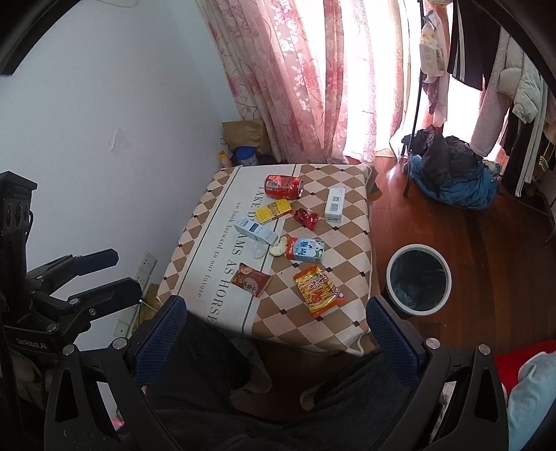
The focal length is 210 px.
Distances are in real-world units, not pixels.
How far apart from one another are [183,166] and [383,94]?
46.46 inches

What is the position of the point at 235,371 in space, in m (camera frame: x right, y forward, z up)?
(-0.114, 0.505, -0.379)

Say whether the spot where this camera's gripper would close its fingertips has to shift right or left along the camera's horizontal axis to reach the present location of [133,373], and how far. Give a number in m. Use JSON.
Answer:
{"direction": "left", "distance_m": 0.054}

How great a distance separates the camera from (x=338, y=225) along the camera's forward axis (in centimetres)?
55.6

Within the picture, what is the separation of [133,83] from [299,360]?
1.424m

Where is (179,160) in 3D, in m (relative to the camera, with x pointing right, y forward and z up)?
(-0.522, 1.030, 0.407)

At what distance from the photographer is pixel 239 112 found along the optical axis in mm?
1262

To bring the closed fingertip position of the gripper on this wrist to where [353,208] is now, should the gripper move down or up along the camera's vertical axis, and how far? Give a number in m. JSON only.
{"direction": "up", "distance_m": 0.114}

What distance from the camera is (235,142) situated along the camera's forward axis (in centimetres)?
136.6

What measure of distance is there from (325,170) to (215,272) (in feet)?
1.567

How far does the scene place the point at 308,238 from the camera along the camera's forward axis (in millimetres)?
518

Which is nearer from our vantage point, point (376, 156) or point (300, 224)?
point (300, 224)

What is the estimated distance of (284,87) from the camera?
88.4 centimetres

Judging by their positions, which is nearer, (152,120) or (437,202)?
(152,120)

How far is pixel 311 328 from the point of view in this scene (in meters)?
0.429

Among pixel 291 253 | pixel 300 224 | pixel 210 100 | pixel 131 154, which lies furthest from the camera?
pixel 210 100

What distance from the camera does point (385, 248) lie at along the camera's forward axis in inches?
37.10

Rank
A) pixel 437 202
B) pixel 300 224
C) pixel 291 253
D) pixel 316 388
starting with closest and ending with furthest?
pixel 291 253
pixel 300 224
pixel 316 388
pixel 437 202

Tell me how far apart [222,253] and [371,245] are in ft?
1.355

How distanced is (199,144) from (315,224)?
3.189 feet

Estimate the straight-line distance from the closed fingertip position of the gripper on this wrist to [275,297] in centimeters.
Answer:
37.5

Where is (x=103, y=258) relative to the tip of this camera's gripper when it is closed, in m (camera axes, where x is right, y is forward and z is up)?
(-0.183, 0.042, 0.012)

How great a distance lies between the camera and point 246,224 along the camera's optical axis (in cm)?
58.8

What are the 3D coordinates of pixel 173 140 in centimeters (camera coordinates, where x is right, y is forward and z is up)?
(-54.0, 96.6, 50.6)

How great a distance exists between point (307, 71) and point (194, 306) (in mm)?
1139

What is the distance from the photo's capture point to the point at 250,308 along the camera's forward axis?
48.6 centimetres

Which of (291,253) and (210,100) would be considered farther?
(210,100)
